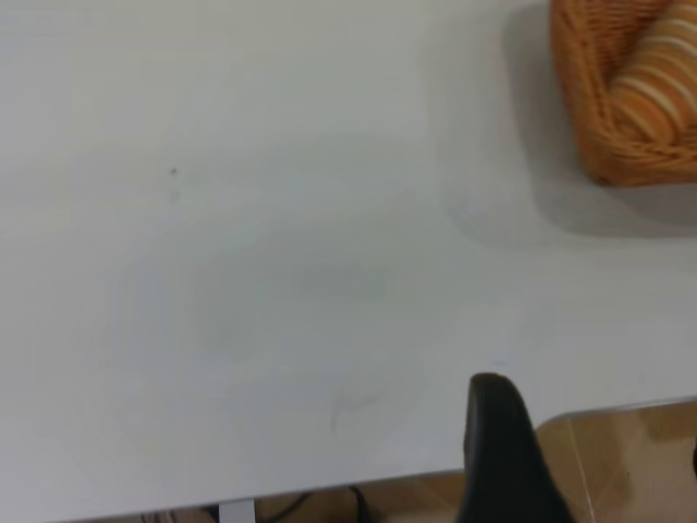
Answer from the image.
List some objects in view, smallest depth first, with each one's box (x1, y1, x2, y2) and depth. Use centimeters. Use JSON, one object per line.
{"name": "brown wicker basket", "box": [551, 0, 697, 186], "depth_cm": 41.4}
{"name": "striped bread loaf", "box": [610, 0, 697, 145], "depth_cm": 43.7}

